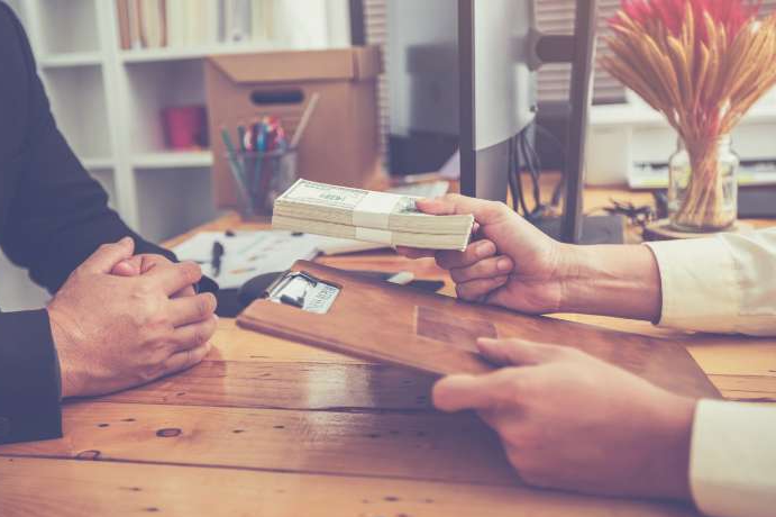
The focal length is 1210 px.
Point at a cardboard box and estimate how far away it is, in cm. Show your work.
Position in the image: (288, 99)
Endpoints: (207, 99), (375, 117)
Size in pixels = sqrt((375 - 207)^2 + (117 - 99)^2) = 169 px
Actual size ≈ 29.9 cm
Distance from the camera = focal length * actual size / size in pixels = 1210 * 29.9 / 169 = 214.1 cm
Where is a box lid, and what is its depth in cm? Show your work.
Position in the image: (300, 64)
Endpoints: (212, 64), (379, 62)
Size in pixels = sqrt((379 - 212)^2 + (64 - 62)^2) = 167 px
Actual size ≈ 29.0 cm
Distance from the camera = focal length * actual size / size in pixels = 1210 * 29.0 / 167 = 210.1 cm
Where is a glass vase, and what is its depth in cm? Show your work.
Position in the image: (703, 186)
Endpoints: (699, 232), (708, 139)
Size in pixels = sqrt((708 - 699)^2 + (232 - 139)^2) = 93 px
Actual size ≈ 12.6 cm
Distance from the camera = focal length * actual size / size in pixels = 1210 * 12.6 / 93 = 163.9 cm
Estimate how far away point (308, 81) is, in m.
2.13
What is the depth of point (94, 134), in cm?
285.5
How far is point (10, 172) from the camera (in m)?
1.67
